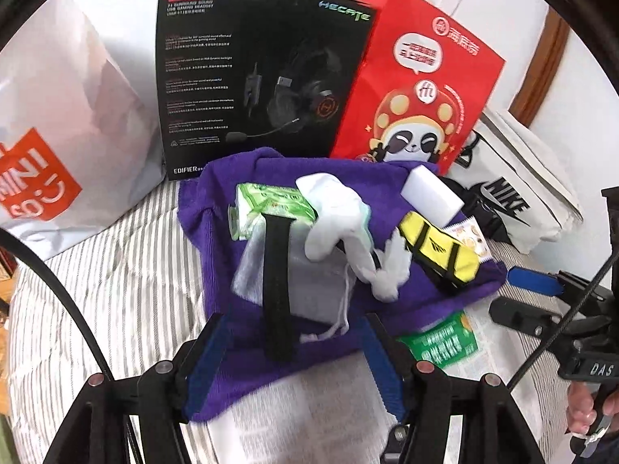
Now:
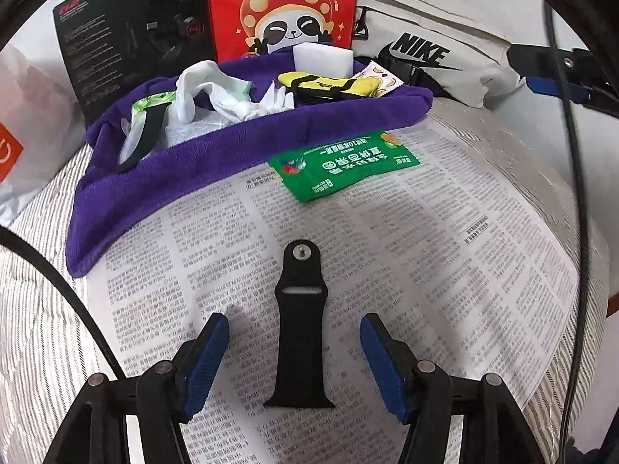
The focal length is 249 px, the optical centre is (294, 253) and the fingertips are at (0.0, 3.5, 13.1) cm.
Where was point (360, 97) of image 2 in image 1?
[463, 283]
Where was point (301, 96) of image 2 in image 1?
[417, 259]
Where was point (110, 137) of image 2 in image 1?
[216, 237]
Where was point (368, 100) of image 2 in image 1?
[466, 284]
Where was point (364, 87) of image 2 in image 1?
[468, 270]
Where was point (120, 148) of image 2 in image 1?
[233, 266]
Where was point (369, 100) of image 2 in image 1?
[467, 285]
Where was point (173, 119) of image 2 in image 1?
[296, 244]
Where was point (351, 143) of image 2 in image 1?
[443, 330]
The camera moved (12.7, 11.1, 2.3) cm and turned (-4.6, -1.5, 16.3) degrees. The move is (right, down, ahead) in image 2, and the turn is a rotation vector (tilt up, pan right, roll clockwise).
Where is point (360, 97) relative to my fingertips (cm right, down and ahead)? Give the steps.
Match in image 1: (463, 283)
Lens distortion: too large to triangulate
Estimated depth ≈ 19.9 cm
Right of the camera ≈ 6.4 cm
Down from the camera ≈ -15.1 cm
From the fingertips = (right, down, depth) - fingertips = (6.4, -15.1, 19.9) - (0.0, 3.5, 13.1) = (6.4, -18.6, 6.8) cm
Between the fingers? no
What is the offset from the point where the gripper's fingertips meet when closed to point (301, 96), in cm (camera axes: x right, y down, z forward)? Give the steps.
Match in image 1: (417, 259)
Lens distortion: too large to triangulate
Estimated depth ≈ 22.3 cm
Right of the camera ≈ 0.8 cm
Down from the camera ≈ -16.4 cm
From the fingertips = (right, down, depth) - fingertips = (0.8, -16.4, 22.3) - (0.0, 3.5, 13.1) = (0.8, -19.9, 9.2) cm
Between the fingers? no
